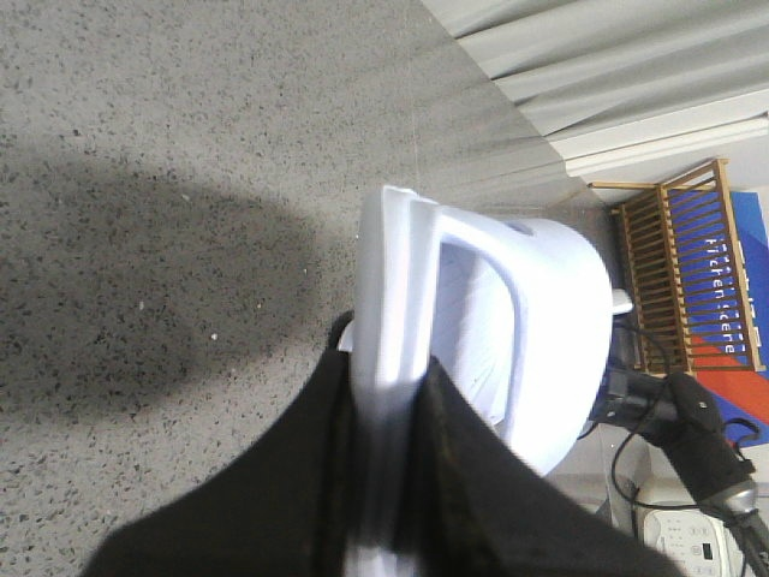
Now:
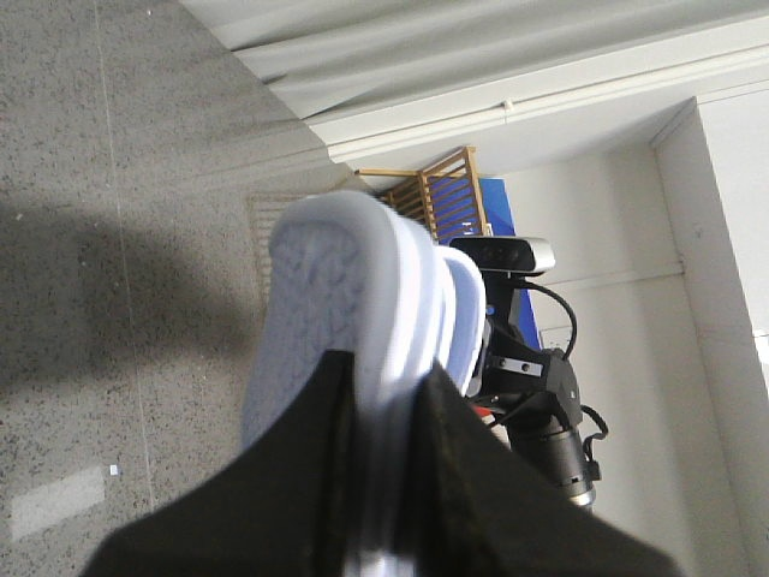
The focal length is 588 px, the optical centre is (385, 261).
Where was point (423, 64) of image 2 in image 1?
[677, 78]
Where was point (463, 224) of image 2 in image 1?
[707, 240]
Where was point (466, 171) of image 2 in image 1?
[716, 184]
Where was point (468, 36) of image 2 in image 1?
[731, 49]
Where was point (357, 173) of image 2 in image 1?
[590, 186]
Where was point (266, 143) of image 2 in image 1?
[514, 160]
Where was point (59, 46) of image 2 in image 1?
[385, 92]
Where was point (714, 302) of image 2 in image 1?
out of view
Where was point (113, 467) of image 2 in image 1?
hidden
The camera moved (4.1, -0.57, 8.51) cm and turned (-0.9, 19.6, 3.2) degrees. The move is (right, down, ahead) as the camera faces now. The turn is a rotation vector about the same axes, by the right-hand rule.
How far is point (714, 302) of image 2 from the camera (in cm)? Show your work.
Match in image 1: out of view, so can't triangulate
Depth by eye ≈ 140.4 cm
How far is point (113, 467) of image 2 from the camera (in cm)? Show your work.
Match in image 1: hidden, so can't triangulate
Depth by eye ≈ 38.6 cm
